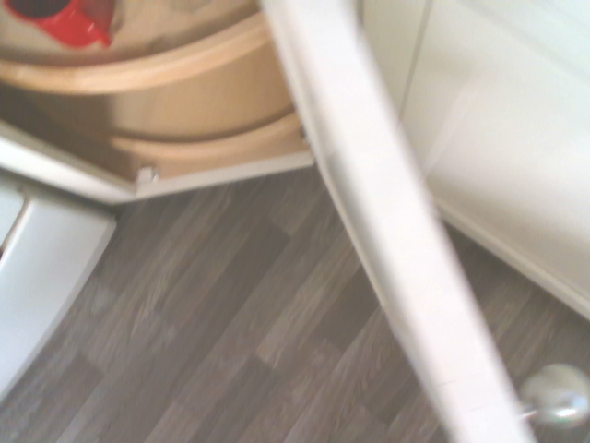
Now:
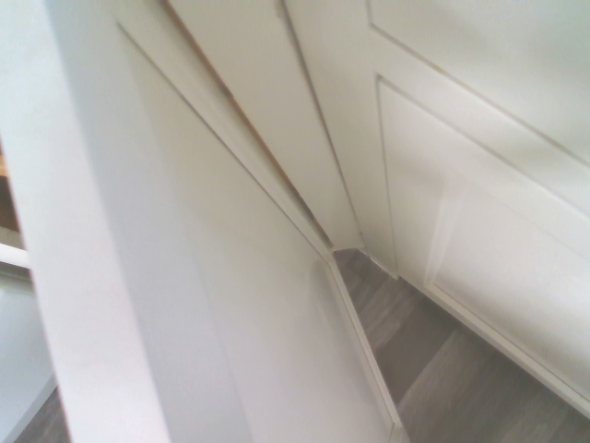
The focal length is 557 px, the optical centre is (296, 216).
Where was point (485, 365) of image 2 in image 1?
[461, 257]
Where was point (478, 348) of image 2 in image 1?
[456, 242]
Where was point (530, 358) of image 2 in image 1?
[504, 243]
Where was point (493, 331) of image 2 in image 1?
[472, 223]
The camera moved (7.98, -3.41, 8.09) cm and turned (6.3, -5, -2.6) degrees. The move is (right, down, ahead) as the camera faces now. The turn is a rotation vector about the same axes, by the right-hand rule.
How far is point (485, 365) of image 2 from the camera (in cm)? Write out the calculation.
Match in image 1: (461, 257)
Lens distortion: small
Corrected for the turn = (461, 257) rotated by (-6.3, 5, 2.6) degrees = (515, 331)
Disparity in y = 331 - 365 = -34 px
Pixels from centre = 331 - 216 = 115 px
Depth = (focal length * move down - pixels from centre * move ahead) / disparity = (557 * (-3.41) - 115 * 8.09) / (-34) = (-1899.37 - 930.35) / (-34) = -2829.72 / (-34) = 83.2 cm
